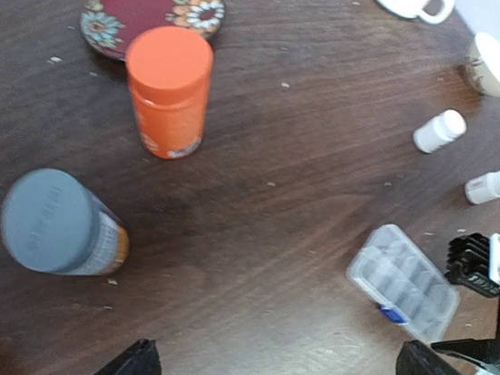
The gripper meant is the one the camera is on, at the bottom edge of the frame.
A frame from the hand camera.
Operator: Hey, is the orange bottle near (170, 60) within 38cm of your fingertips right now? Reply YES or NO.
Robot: YES
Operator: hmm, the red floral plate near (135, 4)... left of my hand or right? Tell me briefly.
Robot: left
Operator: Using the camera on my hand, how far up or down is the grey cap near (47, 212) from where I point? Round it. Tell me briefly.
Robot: Looks like 3cm up.
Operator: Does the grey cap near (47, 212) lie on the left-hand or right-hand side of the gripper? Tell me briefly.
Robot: Left, I think.
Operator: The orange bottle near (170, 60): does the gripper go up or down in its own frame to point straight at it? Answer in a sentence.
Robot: It's up in the gripper's frame.
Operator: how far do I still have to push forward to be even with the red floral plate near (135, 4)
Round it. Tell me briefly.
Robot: About 28cm.
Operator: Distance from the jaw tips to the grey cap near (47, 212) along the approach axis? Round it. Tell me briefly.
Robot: 4cm ahead.
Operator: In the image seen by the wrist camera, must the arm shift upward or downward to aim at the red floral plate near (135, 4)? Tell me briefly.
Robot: Up, toward the red floral plate near (135, 4).
